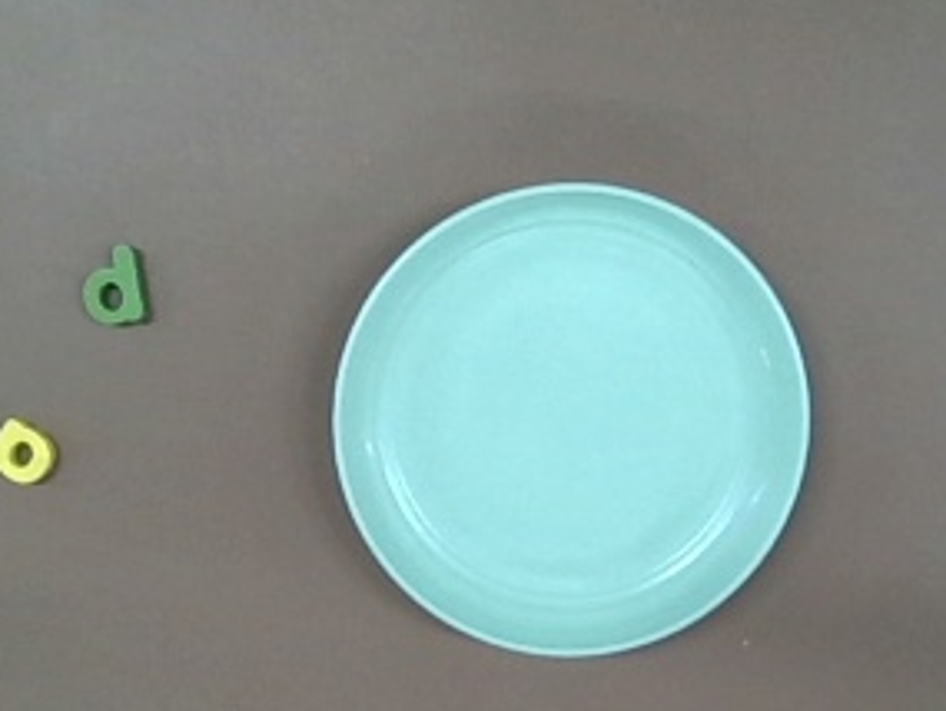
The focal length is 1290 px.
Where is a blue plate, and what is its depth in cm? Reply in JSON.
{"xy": [569, 413], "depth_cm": 55.8}
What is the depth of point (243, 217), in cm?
54.7
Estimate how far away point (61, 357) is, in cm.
56.0
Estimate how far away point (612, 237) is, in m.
0.536
